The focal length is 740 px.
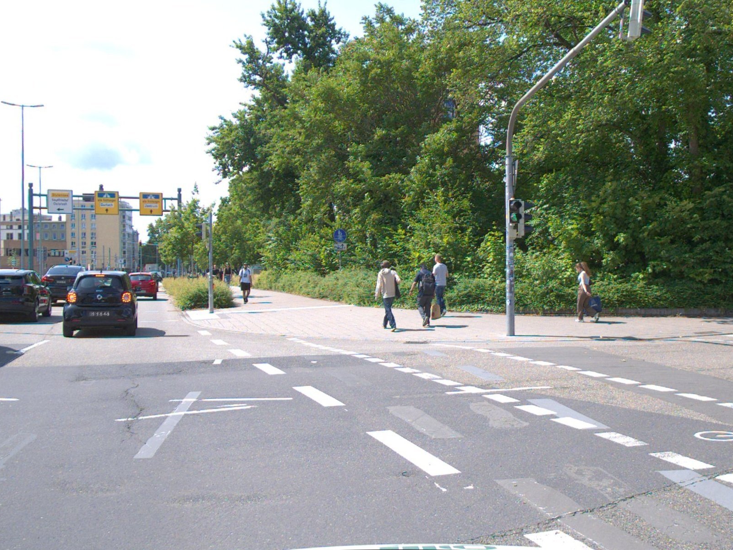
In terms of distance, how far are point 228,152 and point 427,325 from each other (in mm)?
31322

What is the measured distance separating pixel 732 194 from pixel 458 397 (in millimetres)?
17387

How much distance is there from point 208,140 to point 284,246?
7983 millimetres

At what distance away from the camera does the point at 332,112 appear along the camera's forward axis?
3340 centimetres

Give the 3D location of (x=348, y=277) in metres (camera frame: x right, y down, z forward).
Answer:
(-0.74, 0.08, 31.45)

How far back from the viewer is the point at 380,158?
32.8m

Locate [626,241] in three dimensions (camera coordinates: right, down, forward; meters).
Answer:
(7.98, -0.99, 22.43)

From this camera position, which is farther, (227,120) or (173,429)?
(227,120)

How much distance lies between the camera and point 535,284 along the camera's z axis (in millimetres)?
23410

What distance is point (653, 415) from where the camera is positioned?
297 inches

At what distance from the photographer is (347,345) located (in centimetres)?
1565

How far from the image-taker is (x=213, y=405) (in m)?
8.27

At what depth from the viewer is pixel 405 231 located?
29.0 metres

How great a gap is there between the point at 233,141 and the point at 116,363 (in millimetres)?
37128

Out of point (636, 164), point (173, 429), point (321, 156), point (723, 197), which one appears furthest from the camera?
point (321, 156)

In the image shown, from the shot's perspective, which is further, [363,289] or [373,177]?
[373,177]

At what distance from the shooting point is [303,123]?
33940 millimetres

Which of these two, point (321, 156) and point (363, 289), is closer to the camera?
point (363, 289)

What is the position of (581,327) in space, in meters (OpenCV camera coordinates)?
(5.61, 1.32, 19.14)

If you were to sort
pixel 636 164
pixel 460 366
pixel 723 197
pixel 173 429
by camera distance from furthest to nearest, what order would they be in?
1. pixel 636 164
2. pixel 723 197
3. pixel 460 366
4. pixel 173 429

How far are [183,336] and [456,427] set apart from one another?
12.6 meters

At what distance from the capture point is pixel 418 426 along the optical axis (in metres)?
7.07

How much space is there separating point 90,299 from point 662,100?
17.1 m
